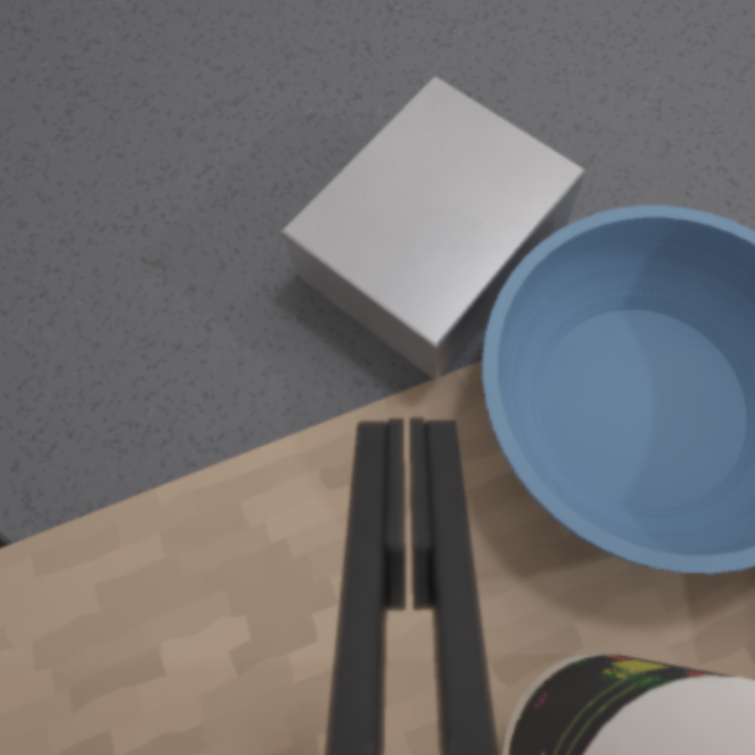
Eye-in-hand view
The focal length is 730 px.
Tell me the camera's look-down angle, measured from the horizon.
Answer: ~72°
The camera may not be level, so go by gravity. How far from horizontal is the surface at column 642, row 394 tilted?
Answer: ~0°
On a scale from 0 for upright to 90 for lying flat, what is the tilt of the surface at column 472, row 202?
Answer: ~90°
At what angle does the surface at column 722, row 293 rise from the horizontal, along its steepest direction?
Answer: ~58°
